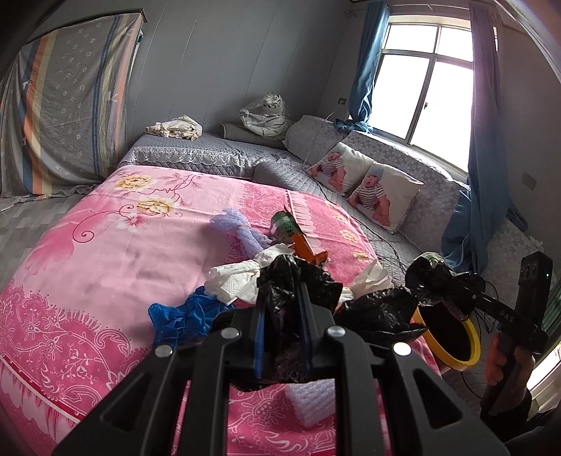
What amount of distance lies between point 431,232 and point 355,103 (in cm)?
141.9

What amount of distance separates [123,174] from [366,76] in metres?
2.182

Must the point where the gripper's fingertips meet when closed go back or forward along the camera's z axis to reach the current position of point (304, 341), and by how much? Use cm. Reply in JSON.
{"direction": "back", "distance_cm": 5.8}

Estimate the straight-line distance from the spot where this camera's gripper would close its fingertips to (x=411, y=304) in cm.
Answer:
9.7

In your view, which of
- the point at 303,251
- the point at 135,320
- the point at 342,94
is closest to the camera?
the point at 135,320

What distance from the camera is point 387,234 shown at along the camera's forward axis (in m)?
1.060

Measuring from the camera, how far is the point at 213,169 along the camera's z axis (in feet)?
4.590

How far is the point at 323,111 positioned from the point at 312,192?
1820 millimetres

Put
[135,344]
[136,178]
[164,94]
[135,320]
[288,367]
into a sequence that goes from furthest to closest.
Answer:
[164,94]
[136,178]
[135,320]
[135,344]
[288,367]

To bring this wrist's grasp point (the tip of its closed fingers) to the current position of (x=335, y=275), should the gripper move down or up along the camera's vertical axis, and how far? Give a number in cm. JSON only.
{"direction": "down", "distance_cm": 3.2}

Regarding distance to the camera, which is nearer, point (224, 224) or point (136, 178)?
point (224, 224)

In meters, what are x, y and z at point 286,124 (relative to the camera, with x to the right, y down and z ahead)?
(0.065, -1.286, 2.193)

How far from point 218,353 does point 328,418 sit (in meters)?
0.192

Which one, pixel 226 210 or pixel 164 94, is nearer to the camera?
pixel 226 210

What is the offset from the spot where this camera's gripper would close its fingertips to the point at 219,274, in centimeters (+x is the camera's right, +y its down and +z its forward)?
(-7.1, 0.7, 11.5)

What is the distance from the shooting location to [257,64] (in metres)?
1.802

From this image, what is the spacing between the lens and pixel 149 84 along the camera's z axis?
1.452 metres

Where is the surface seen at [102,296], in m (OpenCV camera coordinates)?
(-0.228, 0.074, 0.198)

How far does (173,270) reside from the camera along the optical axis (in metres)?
0.286

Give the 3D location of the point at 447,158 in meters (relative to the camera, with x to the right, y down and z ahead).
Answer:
(1.411, -0.683, 1.323)

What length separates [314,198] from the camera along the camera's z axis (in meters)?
0.655

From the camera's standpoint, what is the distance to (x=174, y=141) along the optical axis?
137.8 cm

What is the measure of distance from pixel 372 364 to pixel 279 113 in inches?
96.79

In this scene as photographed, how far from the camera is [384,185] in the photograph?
1.152 metres

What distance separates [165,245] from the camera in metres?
0.321

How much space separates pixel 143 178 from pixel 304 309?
22.83 inches

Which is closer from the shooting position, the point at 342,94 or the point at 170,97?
the point at 170,97
